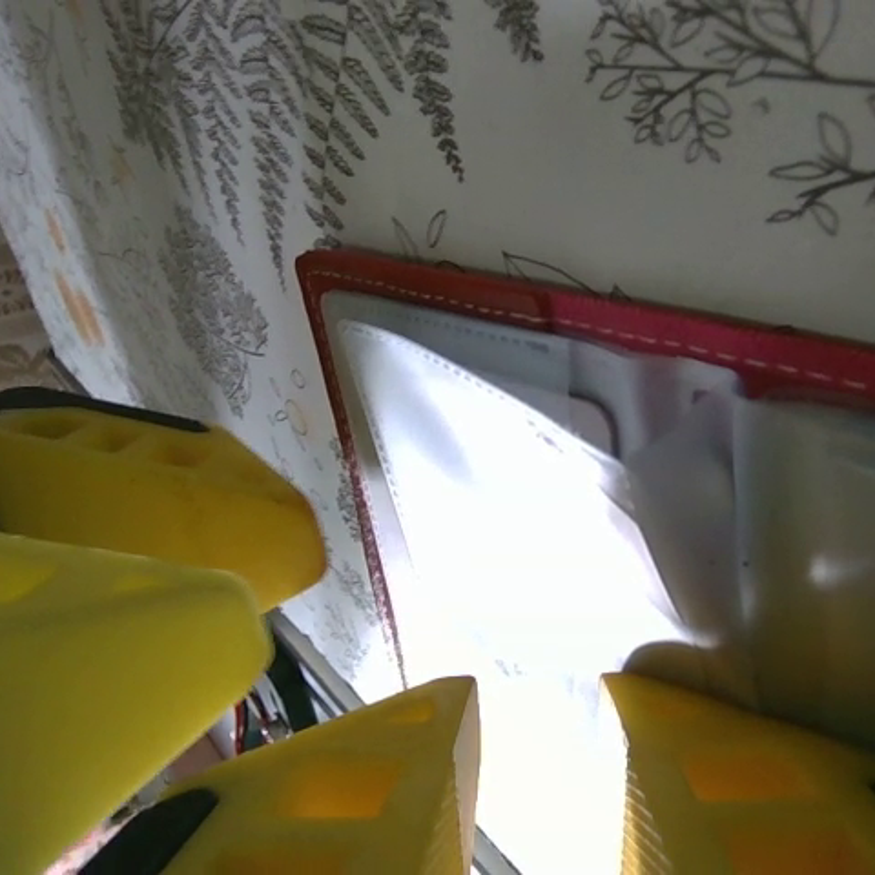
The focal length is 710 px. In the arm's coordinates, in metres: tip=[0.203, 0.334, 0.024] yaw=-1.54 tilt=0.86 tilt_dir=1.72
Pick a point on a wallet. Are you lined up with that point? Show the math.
Wallet: pixel (846, 538)
Where the gripper would land if lowered straight down: (598, 667)
Gap right in the picture ≈ 0.028 m
Gap up in the picture ≈ 0.039 m
Picture right, in the arm's axes = (cos(yaw), sin(yaw)) = (cos(-1.54), sin(-1.54)) = (0.031, -1.000)
Picture up, in the arm's axes = (-sin(yaw), cos(yaw)) = (1.000, 0.031)
Move = gap right · picture right + gap up · picture up = 0.028 · (0.031, -1.000) + 0.039 · (1.000, 0.031) = (0.040, -0.027) m
Target = tip + move = (0.203, 0.334) + (0.040, -0.027) = (0.243, 0.307) m
Length of the move = √(0.040² + (-0.027)²) = 0.048 m
Lined up (within 0.02 m)? 0.048 ≥ 0.02, so no
